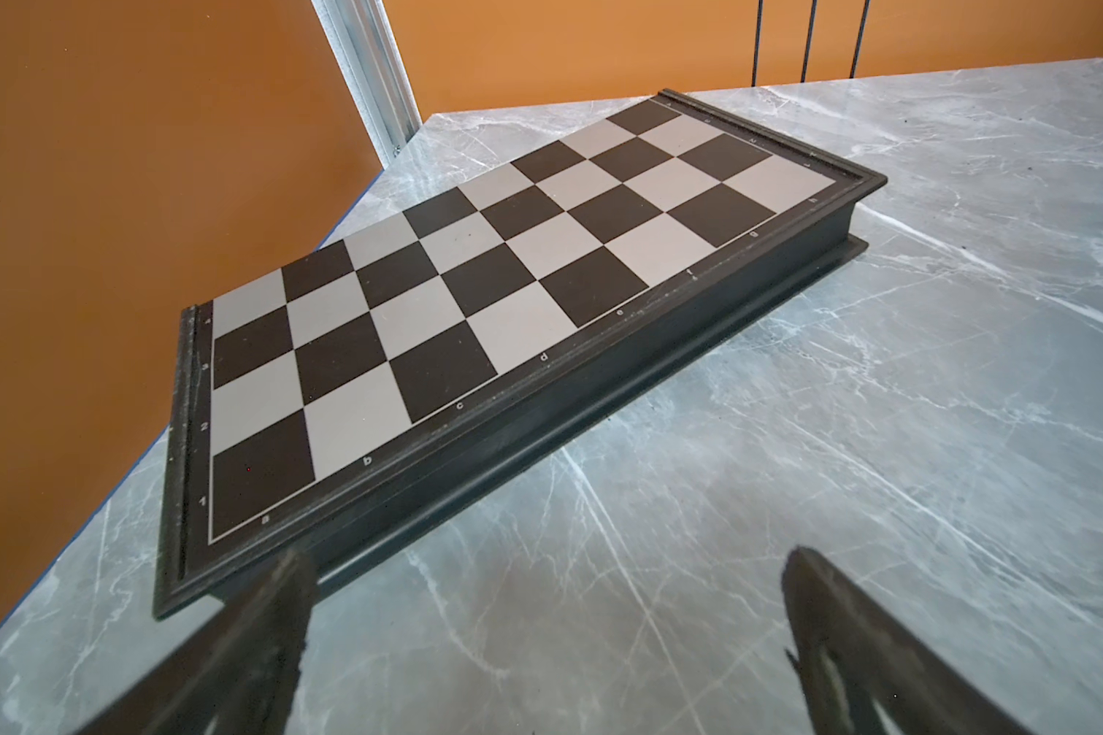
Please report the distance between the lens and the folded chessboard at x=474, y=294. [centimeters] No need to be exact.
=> It's 22 cm away.
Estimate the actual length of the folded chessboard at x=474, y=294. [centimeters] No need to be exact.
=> I'd put the folded chessboard at x=474, y=294 at 32 cm.
